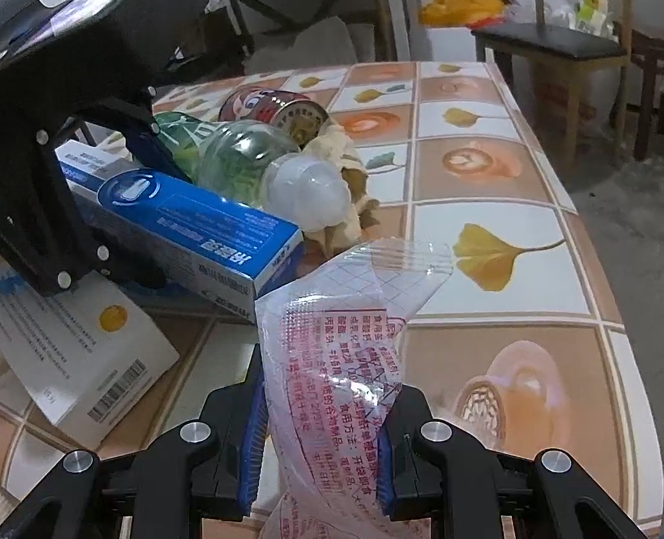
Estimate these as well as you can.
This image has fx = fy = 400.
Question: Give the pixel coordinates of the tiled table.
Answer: (503, 198)

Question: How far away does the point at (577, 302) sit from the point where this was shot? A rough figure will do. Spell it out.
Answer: sixteen centimetres

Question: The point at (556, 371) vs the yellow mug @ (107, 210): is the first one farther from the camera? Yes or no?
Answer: not found

